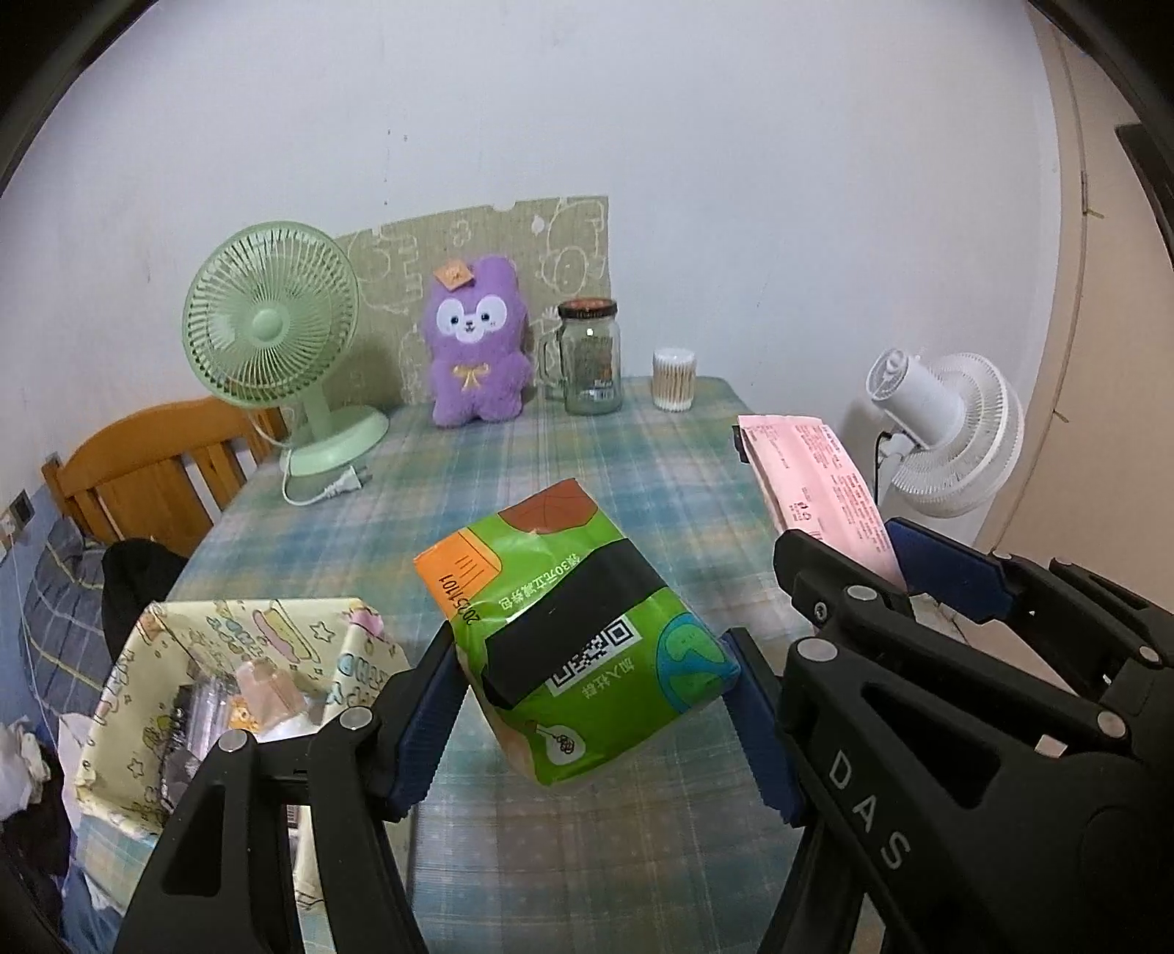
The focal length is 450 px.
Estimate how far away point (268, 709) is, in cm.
16.5
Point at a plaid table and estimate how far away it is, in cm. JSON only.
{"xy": [587, 455], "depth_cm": 48.6}
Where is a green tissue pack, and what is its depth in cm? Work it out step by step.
Location: (573, 631)
Opposite edges: (470, 684), (657, 573)
Size in the image = sqrt((657 - 470)**2 + (684 - 573)**2) = 217 px
Actual size ~ 5.2 cm
Distance from the camera = focal length * actual size / size in the image = 450 * 5.2 / 217 = 10.8 cm
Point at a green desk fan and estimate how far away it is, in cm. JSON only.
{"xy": [271, 329], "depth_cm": 35.2}
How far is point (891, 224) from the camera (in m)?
0.512
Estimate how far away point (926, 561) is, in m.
0.114
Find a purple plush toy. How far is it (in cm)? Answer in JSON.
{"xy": [476, 345], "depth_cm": 51.2}
